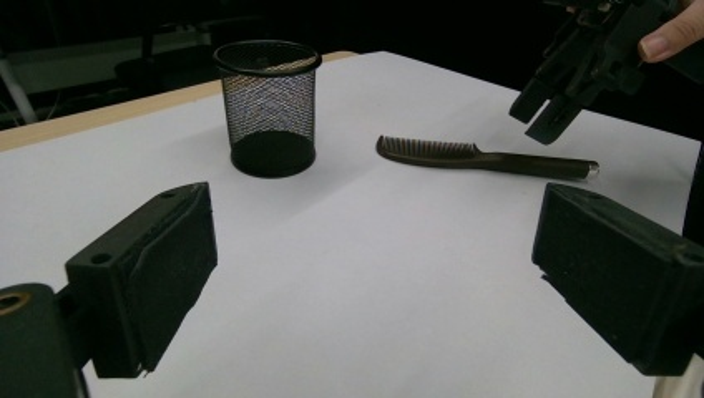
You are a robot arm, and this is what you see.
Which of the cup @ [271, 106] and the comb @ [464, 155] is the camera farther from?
The comb is further.
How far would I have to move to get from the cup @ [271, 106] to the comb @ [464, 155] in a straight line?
Close to 20.0 centimetres.
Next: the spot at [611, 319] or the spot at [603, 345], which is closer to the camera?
Looks like the spot at [611, 319].
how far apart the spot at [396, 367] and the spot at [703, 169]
Somewhere around 43.7 centimetres.
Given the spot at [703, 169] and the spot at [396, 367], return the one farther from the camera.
The more distant is the spot at [703, 169].
